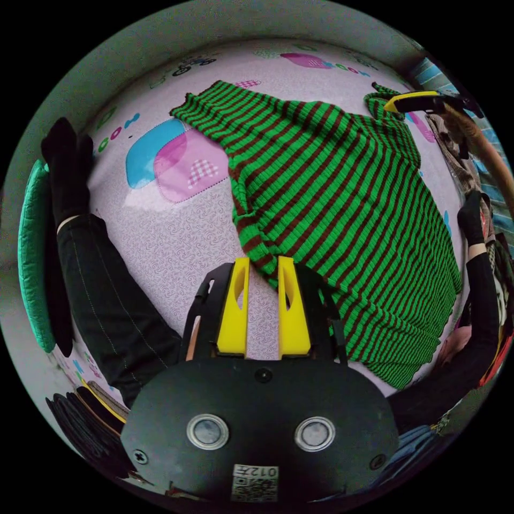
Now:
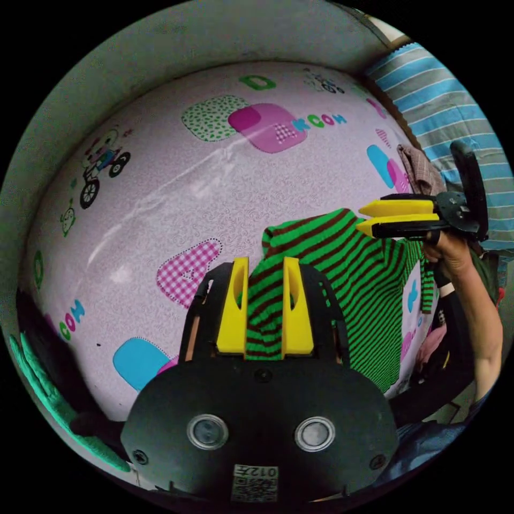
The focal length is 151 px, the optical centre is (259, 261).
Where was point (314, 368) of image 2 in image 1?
on the gripper
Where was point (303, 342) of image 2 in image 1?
on the gripper
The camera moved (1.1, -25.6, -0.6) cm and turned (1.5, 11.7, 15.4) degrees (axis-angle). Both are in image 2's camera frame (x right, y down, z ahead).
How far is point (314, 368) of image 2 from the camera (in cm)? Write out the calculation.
In image 1: it moves with the camera, so can't triangulate
Depth by eye ≈ 4.8 cm
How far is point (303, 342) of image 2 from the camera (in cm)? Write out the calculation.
In image 1: it moves with the camera, so can't triangulate
Depth by eye ≈ 6.4 cm
